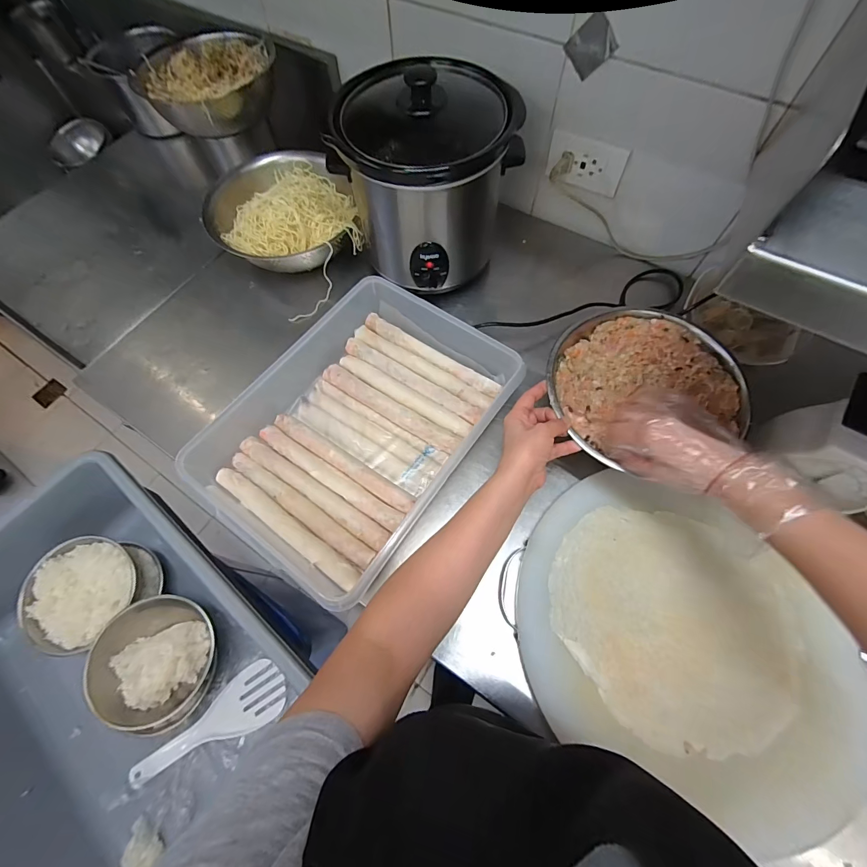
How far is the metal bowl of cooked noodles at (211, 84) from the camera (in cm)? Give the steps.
Edges: (129, 79), (272, 79)
Real size ≈ 25.7 cm
Size in the image = 272 - 129 = 143 px
Focal length ≈ 380 px
Depth = focal length × real size / size in the image = 380 × 25.7 / 143 = 68.3 cm
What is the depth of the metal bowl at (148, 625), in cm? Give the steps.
Edges: (153, 597), (153, 734)
Real size ≈ 20.9 cm
Size in the image = 734 - 597 = 137 px
Depth = focal length × real size / size in the image = 380 × 20.9 / 137 = 58.0 cm
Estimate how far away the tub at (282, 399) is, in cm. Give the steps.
Edges: (440, 308), (255, 552)
Real size ≈ 38.3 cm
Size in the image = √((440 - 255)² + (552 - 308)²) = 306 px
Depth = focal length × real size / size in the image = 380 × 38.3 / 306 = 47.6 cm
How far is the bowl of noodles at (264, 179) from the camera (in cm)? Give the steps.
Edges: (209, 194), (350, 194)
Real size ≈ 24.6 cm
Size in the image = 350 - 209 = 141 px
Depth = focal length × real size / size in the image = 380 × 24.6 / 141 = 66.3 cm
